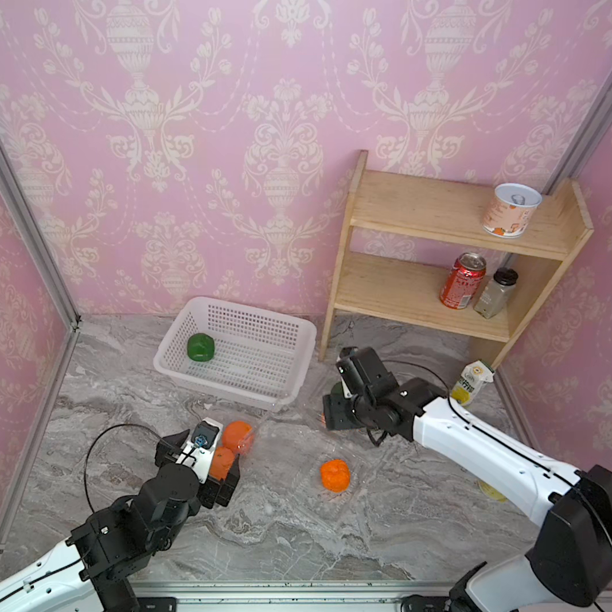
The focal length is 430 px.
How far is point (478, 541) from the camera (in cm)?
84.1
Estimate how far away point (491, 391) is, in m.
1.069
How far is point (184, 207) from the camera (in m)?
0.997
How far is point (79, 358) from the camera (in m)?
1.140
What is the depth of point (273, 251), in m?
1.089
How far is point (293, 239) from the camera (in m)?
1.065
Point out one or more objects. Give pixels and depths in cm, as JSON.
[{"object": "red soda can", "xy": [460, 284], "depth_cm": 88.5}, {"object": "wooden two-tier shelf", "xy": [450, 215], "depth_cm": 80.2}, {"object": "glass jar black lid", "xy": [492, 304], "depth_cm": 89.8}, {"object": "white orange paper cup", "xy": [510, 214], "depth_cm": 72.4}]
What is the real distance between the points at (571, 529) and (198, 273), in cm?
95.1
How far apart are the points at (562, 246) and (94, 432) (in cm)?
101.7
